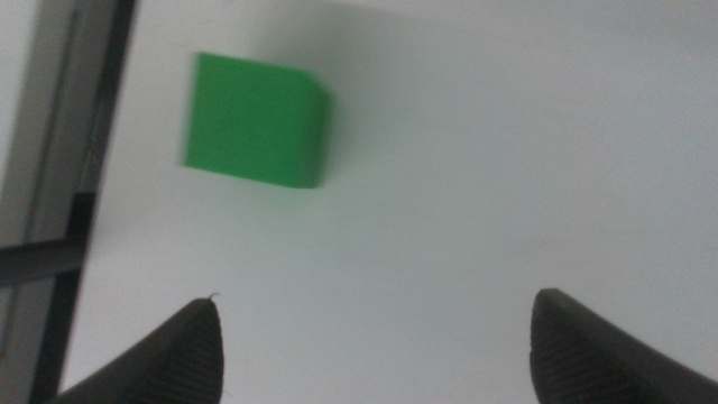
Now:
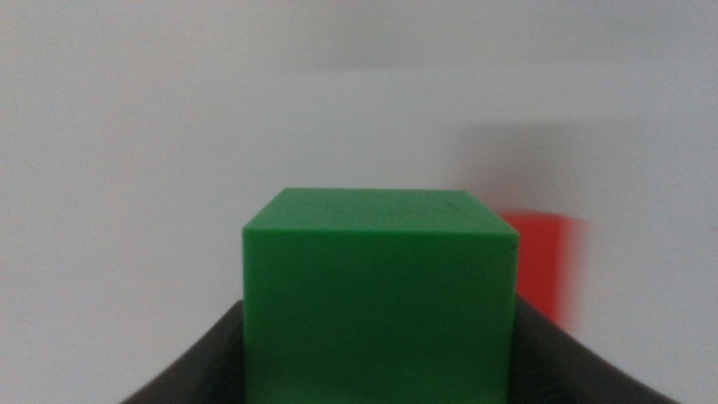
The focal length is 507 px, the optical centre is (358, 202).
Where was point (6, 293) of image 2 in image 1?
[593, 234]
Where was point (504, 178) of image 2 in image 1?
out of view
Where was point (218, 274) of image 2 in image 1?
out of view
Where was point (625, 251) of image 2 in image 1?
out of view
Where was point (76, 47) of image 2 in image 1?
out of view
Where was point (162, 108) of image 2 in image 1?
out of view
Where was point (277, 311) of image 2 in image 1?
moved
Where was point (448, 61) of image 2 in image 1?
out of view
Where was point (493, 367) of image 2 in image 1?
on the gripper
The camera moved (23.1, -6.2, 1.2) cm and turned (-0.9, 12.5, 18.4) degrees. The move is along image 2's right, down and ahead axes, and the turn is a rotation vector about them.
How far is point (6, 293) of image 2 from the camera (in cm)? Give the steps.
Same point in image 1: (593, 234)
Lens distortion: small
Corrected for the turn = (593, 234) rotated by (0.9, -12.5, -18.4) degrees = (468, 171)
Parallax in x = 468 - 6 = 462 px
Pixels from centre = 468 - 358 = 110 px
Depth = (focal length * move right - pixels from centre * move ahead) / parallax = (507 * 23.1 - 110 * 1.2) / 462 = (11711.7 - 132) / 462 = 11579.7 / 462 = 25.1 cm
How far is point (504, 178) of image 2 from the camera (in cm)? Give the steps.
Same point in image 1: out of view, so can't triangulate
Depth by eye ~ 26.6 cm
